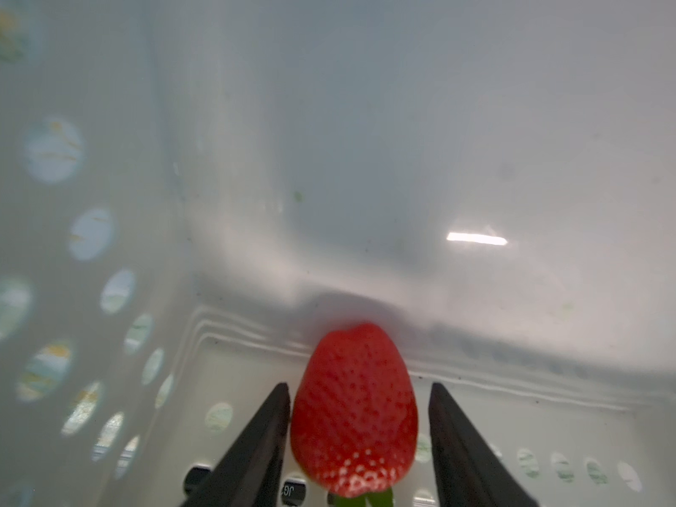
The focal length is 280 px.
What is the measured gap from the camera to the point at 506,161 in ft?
0.204

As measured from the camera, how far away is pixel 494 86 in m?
0.053

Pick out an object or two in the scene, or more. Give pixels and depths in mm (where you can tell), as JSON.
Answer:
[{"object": "small stamp", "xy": [295, 489]}, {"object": "single strawberry", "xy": [355, 407], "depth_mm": 83}]

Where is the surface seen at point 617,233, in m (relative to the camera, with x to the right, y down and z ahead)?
(0.074, -0.005, 0.070)

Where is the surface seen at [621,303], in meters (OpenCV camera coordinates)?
(0.091, 0.015, 0.086)

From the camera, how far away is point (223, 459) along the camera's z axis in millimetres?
68

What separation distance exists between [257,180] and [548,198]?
72mm

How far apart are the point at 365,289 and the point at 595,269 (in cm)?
6.7

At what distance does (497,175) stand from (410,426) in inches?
2.81

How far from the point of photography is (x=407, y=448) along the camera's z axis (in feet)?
0.279

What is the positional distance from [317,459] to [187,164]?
0.264 ft

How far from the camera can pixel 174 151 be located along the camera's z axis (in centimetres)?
6.7

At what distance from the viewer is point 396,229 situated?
0.077 m

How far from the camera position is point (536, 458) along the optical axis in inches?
4.10

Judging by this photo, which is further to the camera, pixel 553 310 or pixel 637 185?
pixel 553 310

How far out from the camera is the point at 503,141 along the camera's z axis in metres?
0.059

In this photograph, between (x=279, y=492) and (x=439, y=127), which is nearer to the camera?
(x=439, y=127)

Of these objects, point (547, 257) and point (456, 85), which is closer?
point (456, 85)
